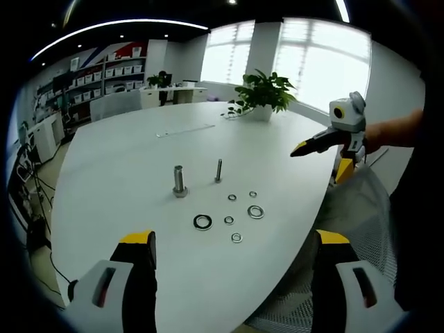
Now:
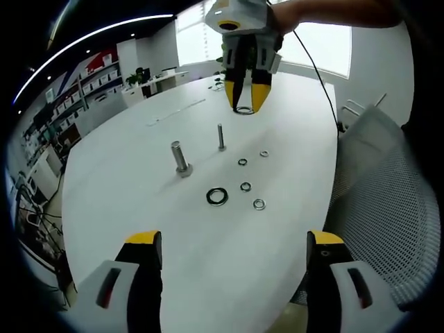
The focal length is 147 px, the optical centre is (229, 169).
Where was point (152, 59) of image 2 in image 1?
[177, 66]
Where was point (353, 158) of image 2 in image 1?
[334, 213]
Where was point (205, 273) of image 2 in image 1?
[177, 282]
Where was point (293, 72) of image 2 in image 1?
[306, 115]
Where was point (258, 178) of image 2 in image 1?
[242, 215]
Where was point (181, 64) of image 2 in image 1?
[202, 80]
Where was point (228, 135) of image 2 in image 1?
[226, 169]
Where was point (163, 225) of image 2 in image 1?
hidden
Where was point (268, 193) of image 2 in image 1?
[246, 231]
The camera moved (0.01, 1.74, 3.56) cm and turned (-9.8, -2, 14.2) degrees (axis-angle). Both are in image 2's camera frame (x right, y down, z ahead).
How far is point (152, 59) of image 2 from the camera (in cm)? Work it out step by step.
In image 1: (177, 66)
Lens distortion: too large to triangulate
Estimated depth ≈ 348.0 cm
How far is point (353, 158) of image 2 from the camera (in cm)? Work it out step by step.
In image 1: (334, 213)
Lens distortion: too large to triangulate
Estimated depth ≈ 24.0 cm
